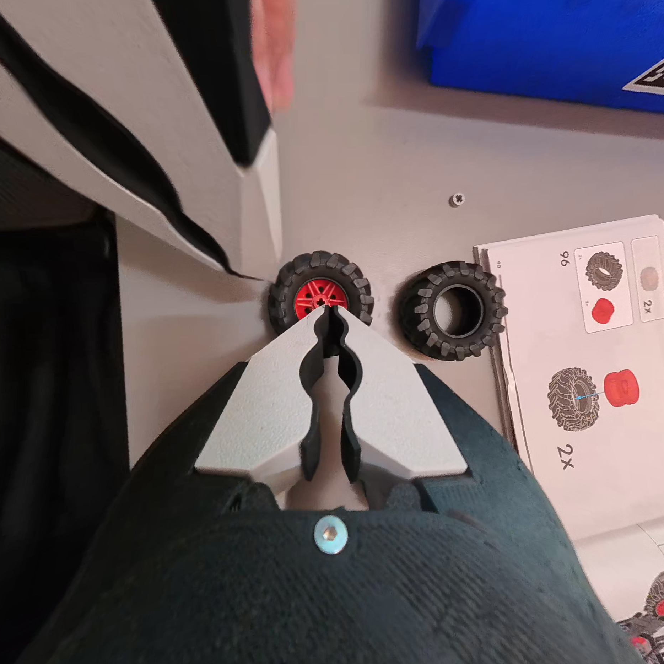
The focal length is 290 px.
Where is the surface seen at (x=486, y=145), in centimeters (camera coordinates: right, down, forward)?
(9.6, -11.6, 17.9)

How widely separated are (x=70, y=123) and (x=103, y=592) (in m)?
0.089

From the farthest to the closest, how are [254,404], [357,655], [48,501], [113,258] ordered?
[113,258]
[48,501]
[254,404]
[357,655]

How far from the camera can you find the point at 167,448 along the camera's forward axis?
6.7 centimetres

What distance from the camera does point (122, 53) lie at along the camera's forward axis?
0.137ft

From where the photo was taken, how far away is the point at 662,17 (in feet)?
0.420

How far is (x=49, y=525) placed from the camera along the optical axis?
0.158 meters

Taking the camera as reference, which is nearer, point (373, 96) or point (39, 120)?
point (39, 120)

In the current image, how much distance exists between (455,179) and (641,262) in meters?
0.135

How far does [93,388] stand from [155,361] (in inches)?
1.58

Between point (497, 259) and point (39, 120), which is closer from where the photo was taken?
point (39, 120)

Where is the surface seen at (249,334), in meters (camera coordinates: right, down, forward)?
(-0.049, 0.001, 0.168)

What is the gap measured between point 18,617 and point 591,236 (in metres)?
0.407

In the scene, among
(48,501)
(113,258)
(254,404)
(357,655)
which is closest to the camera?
(357,655)

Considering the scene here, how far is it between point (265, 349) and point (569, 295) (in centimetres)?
19.5

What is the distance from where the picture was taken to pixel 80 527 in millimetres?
163

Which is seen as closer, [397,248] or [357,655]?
[357,655]

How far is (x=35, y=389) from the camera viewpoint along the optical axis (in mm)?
157

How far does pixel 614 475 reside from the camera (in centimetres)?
18.2

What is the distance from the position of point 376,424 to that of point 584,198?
8.55 inches

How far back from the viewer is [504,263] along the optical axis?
0.176m

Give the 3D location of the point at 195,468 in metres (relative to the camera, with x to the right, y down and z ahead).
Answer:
(-0.031, 0.031, 0.063)

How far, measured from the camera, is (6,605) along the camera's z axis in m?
0.153
